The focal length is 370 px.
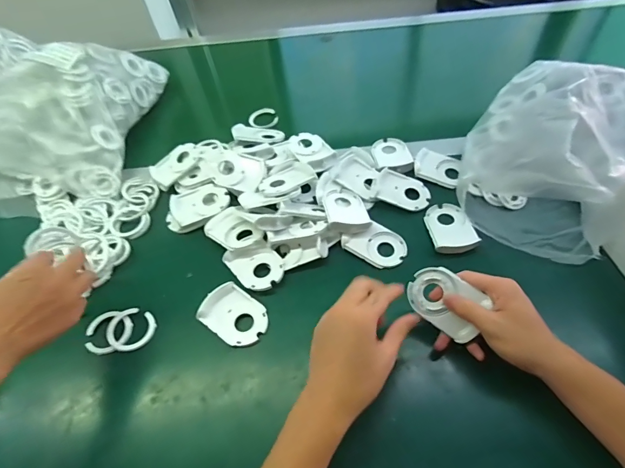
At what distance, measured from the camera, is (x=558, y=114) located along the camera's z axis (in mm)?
438

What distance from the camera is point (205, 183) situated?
1.906 feet

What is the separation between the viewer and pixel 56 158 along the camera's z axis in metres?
0.59

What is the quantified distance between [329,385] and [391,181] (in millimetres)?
327

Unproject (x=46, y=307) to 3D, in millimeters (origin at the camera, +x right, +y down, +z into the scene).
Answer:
(-241, 68, 352)

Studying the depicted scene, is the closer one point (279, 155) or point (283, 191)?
point (283, 191)

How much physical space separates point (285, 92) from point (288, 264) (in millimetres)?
2139

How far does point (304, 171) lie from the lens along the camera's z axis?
1.827 ft

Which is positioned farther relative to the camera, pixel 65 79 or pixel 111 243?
pixel 65 79

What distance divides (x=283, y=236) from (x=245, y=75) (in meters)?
2.10

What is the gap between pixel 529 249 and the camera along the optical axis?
18.03 inches

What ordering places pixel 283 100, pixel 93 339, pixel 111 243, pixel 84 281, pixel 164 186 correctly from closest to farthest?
pixel 84 281, pixel 93 339, pixel 111 243, pixel 164 186, pixel 283 100

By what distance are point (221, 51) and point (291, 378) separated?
224.4cm

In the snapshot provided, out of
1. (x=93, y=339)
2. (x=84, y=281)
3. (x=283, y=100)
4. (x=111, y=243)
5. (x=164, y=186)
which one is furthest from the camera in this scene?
(x=283, y=100)

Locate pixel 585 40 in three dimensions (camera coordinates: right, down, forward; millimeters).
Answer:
(1501, -1062, 1974)

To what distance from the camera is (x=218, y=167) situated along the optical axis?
567 millimetres

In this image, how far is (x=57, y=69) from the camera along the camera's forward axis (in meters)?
0.61

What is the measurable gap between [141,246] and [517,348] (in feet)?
1.60

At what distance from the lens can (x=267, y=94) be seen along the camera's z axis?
2381 millimetres

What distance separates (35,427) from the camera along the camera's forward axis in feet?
1.43

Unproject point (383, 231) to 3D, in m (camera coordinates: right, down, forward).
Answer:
(0.097, -0.003, 0.496)

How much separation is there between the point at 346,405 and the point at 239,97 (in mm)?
2372

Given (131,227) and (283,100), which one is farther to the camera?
(283,100)
